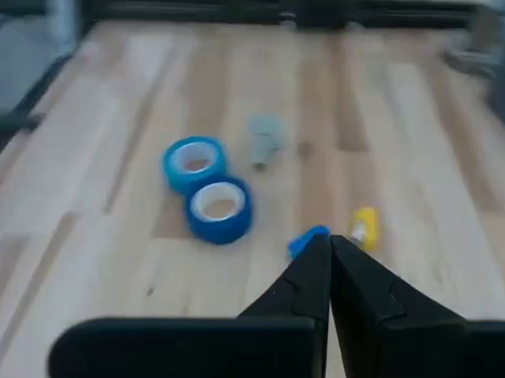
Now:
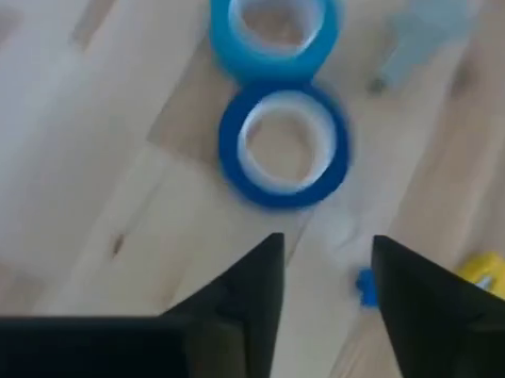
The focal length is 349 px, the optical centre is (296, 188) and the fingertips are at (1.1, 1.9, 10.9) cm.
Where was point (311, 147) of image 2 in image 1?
[232, 199]
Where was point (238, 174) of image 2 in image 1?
[198, 222]
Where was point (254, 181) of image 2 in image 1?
[209, 221]
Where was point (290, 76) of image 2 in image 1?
[210, 176]
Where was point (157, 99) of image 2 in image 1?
[150, 219]
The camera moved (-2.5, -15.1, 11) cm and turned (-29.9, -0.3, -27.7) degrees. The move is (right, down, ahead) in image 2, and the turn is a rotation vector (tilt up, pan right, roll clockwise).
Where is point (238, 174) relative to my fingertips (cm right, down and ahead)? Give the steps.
Same point in image 1: (198, 222)
Lens distortion: small
Without the rotation = (198, 222) rotated by (29.9, 0.3, 27.7) degrees = (230, -21)
Disparity in y = -21 - 174 = -195 px
Pixels from centre = -21 - 188 = -209 px
Depth = (focal length × move down - pixels from centre × move ahead) / disparity = (349 × (-15.1) - (-209) × 11) / (-195) = (-5269.9 - (-2299)) / (-195) = -2970.9 / (-195) = 15.2 cm
Right of the camera = (x - centre x) × depth / focal length = (238 - 296) × 15.2 / 349 = -2.5 cm
Down from the camera = (y - centre y) × depth / focal length = (174 - 188) × 15.2 / 349 = -0.6 cm
Offset = (right, down, depth) - fingertips = (-2.5, -0.6, 15.2) - (1.1, 1.9, 10.9) = (-3.6, -2.5, 4.3) cm
Would closing now pinch that exact spot? no
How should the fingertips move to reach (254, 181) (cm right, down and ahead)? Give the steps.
Same point in image 1: (209, 221)
Lens distortion: small
Without the rotation = (209, 221) rotated by (29.9, 0.3, 27.7) degrees = (242, -16)
Disparity in y = -16 - 181 = -197 px
Pixels from centre = -16 - 188 = -204 px
Depth = (focal length × move down - pixels from centre × move ahead) / disparity = (349 × (-15.1) - (-204) × 11) / (-197) = (-5269.9 - (-2244)) / (-197) = -3025.9 / (-197) = 15.4 cm
Right of the camera = (x - centre x) × depth / focal length = (254 - 296) × 15.4 / 349 = -1.9 cm
Down from the camera = (y - centre y) × depth / focal length = (181 - 188) × 15.4 / 349 = -0.3 cm
Offset = (right, down, depth) - fingertips = (-1.9, -0.3, 15.4) - (1.1, 1.9, 10.9) = (-3.0, -2.2, 4.5) cm
Would closing now pinch that exact spot? no
